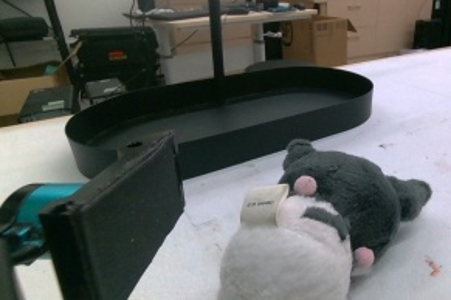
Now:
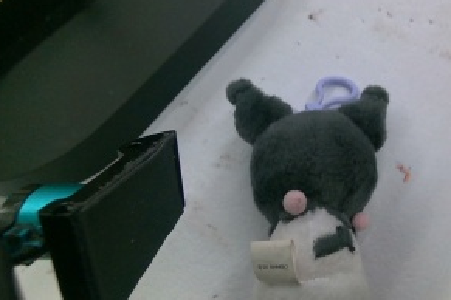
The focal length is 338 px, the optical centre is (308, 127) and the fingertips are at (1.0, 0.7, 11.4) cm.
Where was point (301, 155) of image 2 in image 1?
[327, 162]
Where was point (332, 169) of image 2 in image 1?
[350, 180]
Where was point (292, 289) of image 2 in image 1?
[267, 229]
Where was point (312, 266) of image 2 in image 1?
[295, 219]
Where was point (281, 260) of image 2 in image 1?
[269, 197]
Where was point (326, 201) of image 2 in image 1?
[334, 203]
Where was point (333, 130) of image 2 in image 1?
[363, 161]
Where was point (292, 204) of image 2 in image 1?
[301, 182]
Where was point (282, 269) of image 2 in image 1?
[267, 205]
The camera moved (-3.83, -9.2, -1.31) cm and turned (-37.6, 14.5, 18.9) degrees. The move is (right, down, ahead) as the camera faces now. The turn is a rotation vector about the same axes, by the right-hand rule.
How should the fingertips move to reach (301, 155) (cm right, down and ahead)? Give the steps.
In image 1: (327, 162)
Lens distortion: small
With the camera's turn undone = (327, 162) rotated by (37.6, -14.5, -18.9) degrees = (204, -73)
Parallax in y = -73 - 155 = -228 px
Pixels from centre = -73 - 127 = -200 px
Depth = (focal length * move down - pixels from centre * move ahead) / parallax = (338 * (-9.2) - (-200) * (-1.31)) / (-228) = (-3109.6 - 262) / (-228) = -3371.6 / (-228) = 14.8 cm
Right of the camera = (x - centre x) * depth / focal length = (301 - 308) * 14.8 / 338 = -0.3 cm
Down from the camera = (y - centre y) * depth / focal length = (155 - 127) * 14.8 / 338 = 1.2 cm
From the fingertips = (right, down, depth) - fingertips = (-0.3, 1.2, 14.8) - (1.0, 0.7, 11.4) = (-1.3, 0.5, 3.4) cm
Between the fingers? no
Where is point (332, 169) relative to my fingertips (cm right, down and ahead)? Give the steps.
In image 1: (350, 180)
Lens distortion: small
With the camera's turn undone = (350, 180) rotated by (37.6, -14.5, -18.9) degrees = (238, -59)
Parallax in y = -59 - 169 = -228 px
Pixels from centre = -59 - 127 = -186 px
Depth = (focal length * move down - pixels from centre * move ahead) / parallax = (338 * (-9.2) - (-186) * (-1.31)) / (-228) = (-3109.6 - 243.66) / (-228) = -3353.26 / (-228) = 14.7 cm
Right of the camera = (x - centre x) * depth / focal length = (332 - 308) * 14.7 / 338 = 1.0 cm
Down from the camera = (y - centre y) * depth / focal length = (169 - 127) * 14.7 / 338 = 1.8 cm
From the fingertips = (right, down, depth) - fingertips = (1.0, 1.8, 14.7) - (1.0, 0.7, 11.4) = (0.0, 1.1, 3.3) cm
Between the fingers? no
